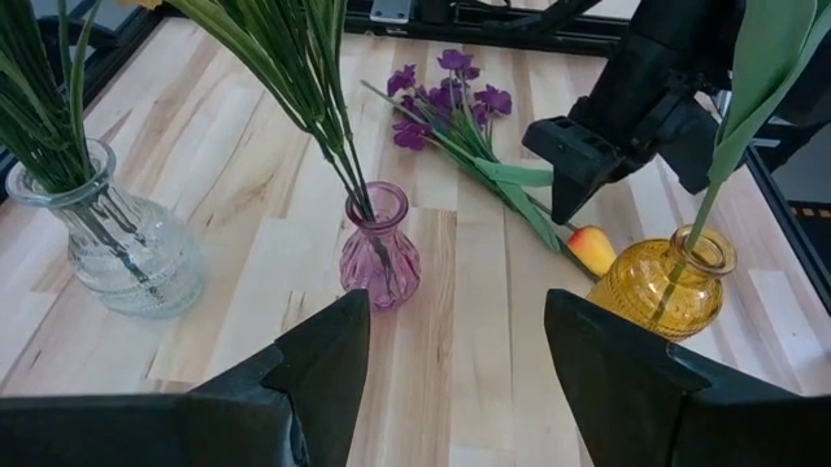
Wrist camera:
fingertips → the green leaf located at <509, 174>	29.7 cm.
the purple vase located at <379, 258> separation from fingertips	17.9 cm.
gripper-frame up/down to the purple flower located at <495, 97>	Up 4.2 cm.
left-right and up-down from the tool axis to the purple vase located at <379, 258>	Left 3.8 cm / down 5.5 cm.
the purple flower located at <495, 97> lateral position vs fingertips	Right 7.6 cm.
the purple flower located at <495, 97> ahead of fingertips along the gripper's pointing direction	41.8 cm.
